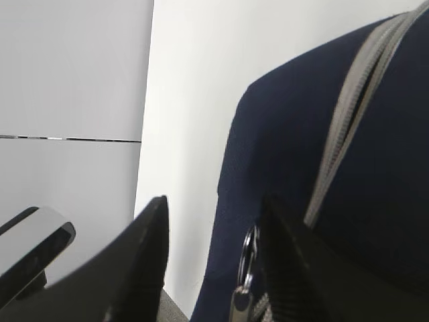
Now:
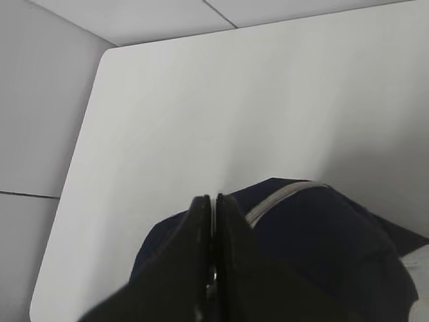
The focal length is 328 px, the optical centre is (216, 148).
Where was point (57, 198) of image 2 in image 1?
[139, 142]
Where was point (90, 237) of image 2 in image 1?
[174, 171]
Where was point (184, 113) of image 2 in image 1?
[252, 22]
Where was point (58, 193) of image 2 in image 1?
[139, 137]
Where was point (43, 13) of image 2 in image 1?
out of view
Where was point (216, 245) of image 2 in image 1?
on the gripper
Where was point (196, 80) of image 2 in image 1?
out of view
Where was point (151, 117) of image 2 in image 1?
[215, 37]
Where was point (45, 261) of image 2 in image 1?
[138, 198]
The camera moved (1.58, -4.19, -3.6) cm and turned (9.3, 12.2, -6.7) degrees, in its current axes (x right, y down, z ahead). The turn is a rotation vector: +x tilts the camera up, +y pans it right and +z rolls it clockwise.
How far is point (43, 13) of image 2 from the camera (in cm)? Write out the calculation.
Match in image 1: out of view, so can't triangulate
Depth by eye ~ 70.6 cm
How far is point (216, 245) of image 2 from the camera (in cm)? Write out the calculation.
Match in image 1: it moves with the camera, so can't triangulate
Depth by eye ~ 10.5 cm
